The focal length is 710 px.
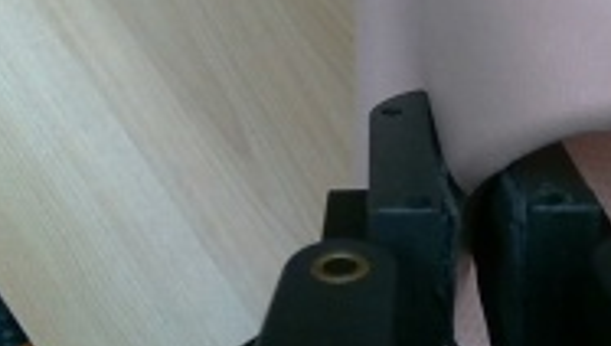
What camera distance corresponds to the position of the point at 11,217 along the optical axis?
0.330 m

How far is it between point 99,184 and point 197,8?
9.0 centimetres

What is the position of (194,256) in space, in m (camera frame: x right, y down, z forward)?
(-0.047, 0.035, 0.326)

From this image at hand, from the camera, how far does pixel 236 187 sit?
325mm

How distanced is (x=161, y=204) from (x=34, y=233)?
0.183 feet

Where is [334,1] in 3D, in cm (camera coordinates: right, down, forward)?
(1.4, -8.0, 32.4)

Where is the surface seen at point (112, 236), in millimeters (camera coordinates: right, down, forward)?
(-83, 27, 328)

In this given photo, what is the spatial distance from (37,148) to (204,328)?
10.8 cm

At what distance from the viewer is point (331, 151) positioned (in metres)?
0.323

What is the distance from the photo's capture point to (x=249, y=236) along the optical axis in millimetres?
324

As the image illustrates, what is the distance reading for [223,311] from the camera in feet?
1.065

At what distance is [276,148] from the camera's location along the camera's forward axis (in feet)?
1.064

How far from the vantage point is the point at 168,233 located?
327mm

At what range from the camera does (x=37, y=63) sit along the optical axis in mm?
331

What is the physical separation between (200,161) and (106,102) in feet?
0.164

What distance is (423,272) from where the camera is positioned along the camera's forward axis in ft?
0.257
